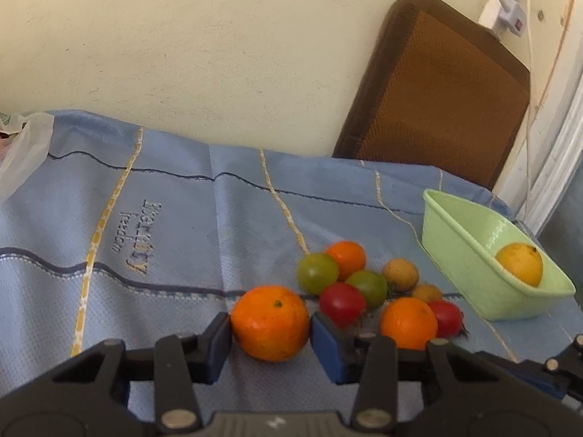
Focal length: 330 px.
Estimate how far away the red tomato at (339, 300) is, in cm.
19.1
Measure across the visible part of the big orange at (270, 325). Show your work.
Actual size ≈ 3.4 cm
Edges: (270, 286), (270, 361)
Apparent size = 361 - 286 = 75 px
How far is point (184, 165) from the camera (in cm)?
33.0
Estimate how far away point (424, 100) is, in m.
0.41
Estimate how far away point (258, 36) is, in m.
0.34
